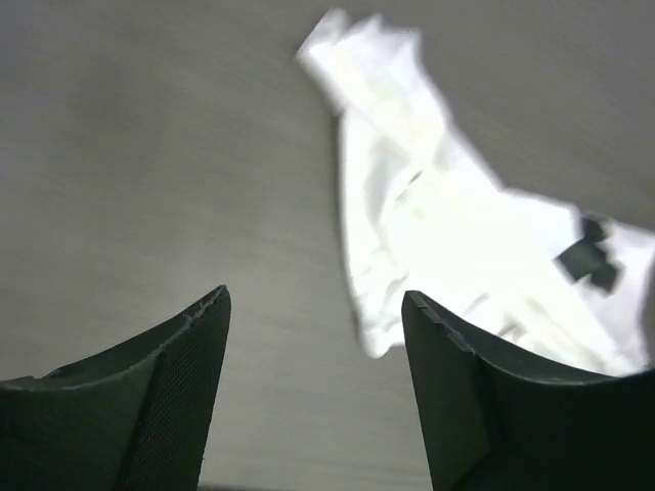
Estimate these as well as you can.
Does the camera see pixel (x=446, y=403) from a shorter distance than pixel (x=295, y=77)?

yep

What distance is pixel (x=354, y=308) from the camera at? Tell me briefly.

The camera depth at pixel (x=354, y=308) is 39.2cm.

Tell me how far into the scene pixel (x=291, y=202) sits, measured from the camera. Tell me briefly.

The camera sees pixel (x=291, y=202) at a depth of 35.8cm.

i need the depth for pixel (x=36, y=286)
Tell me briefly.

Pixel (x=36, y=286) has a depth from the camera of 30.0cm.

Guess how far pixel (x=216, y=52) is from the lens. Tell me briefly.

Looking through the camera, pixel (x=216, y=52) is about 32.4cm away.

